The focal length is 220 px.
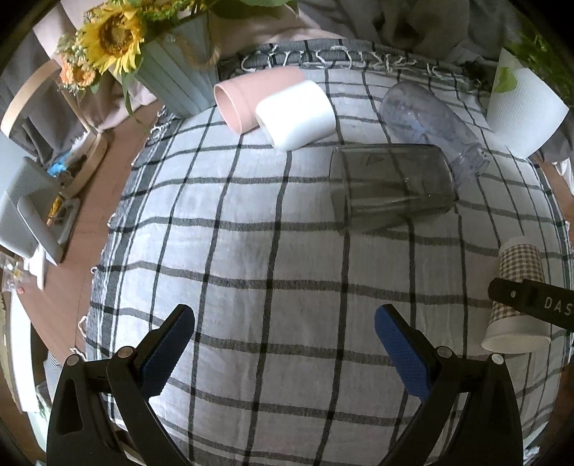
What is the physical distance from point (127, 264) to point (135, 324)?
0.241 feet

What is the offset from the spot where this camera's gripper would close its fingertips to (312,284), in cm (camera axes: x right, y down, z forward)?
(2.3, -0.2, 4.3)

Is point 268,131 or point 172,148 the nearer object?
point 268,131

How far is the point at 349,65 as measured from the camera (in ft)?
0.92

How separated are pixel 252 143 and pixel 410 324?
0.25 m

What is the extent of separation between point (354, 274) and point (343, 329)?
0.04m

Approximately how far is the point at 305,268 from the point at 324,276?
0.70 inches

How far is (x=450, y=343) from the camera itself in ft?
0.43

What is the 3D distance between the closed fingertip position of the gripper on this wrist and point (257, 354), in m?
0.06

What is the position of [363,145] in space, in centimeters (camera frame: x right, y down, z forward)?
(5.4, -6.7, 13.5)

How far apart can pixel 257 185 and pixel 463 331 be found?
24.2cm

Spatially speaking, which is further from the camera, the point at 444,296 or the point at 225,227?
the point at 225,227

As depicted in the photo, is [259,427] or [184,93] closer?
[259,427]

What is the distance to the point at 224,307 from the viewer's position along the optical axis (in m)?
0.18

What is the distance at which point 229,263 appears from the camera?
0.19 m

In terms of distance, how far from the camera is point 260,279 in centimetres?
18.2

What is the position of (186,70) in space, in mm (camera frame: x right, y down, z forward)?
(-138, -244, 215)

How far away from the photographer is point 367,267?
0.559ft

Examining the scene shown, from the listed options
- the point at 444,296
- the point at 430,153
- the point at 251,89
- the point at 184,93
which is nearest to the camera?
the point at 430,153

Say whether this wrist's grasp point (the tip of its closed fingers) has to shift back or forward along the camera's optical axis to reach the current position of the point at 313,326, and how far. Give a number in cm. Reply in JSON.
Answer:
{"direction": "forward", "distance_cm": 3.0}

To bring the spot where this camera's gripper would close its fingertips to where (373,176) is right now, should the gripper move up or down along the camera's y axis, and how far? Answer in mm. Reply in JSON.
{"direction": "up", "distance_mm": 78}

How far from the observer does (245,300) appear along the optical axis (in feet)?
0.58

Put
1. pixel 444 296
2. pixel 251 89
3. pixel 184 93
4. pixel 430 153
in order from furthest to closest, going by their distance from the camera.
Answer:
pixel 184 93
pixel 251 89
pixel 444 296
pixel 430 153

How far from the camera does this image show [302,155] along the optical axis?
0.730ft

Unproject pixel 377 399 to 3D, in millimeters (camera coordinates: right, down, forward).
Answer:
(72, 122, 129)

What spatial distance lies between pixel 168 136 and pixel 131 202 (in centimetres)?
12.6

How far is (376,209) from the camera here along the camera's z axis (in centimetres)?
13.4
